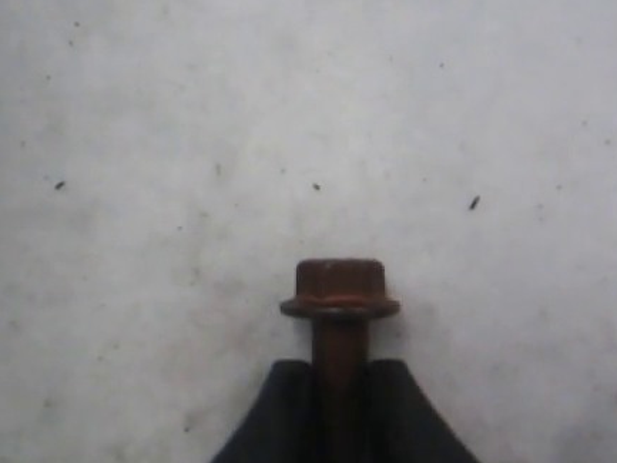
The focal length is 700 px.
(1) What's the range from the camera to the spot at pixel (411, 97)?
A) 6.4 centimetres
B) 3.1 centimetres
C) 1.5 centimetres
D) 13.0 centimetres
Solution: D)
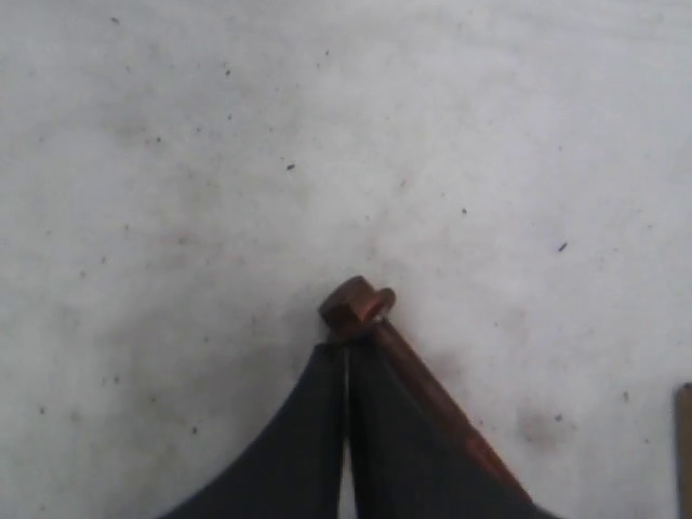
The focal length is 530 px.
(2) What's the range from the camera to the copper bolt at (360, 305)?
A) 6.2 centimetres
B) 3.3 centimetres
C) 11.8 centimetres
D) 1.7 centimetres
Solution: C)
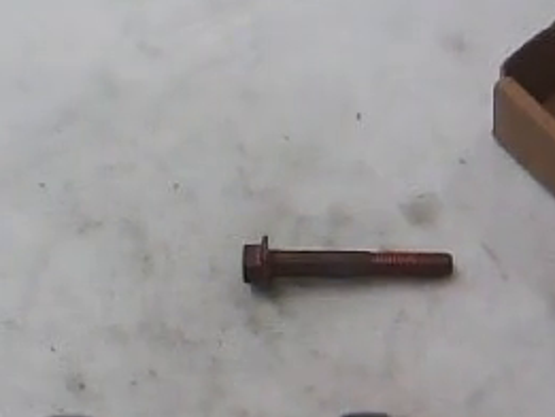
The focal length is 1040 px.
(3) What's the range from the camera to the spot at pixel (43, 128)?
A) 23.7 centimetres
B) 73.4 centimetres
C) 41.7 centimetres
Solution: C)
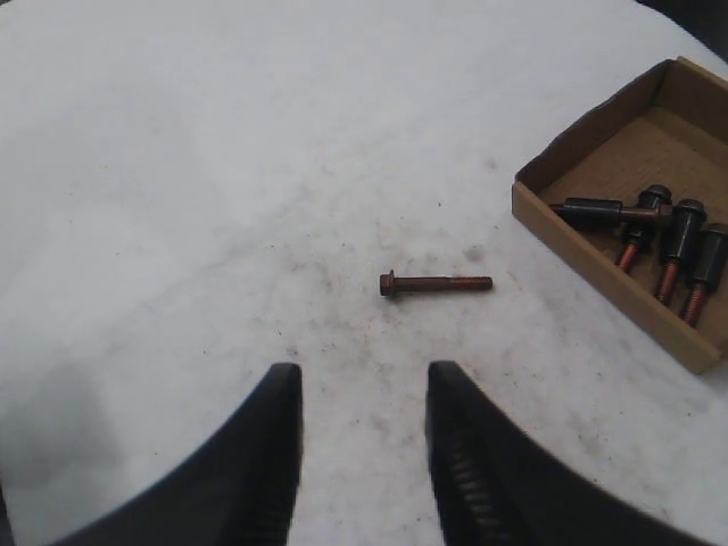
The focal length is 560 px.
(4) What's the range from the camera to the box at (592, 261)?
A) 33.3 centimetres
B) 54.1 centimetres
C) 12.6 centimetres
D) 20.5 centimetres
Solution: A)
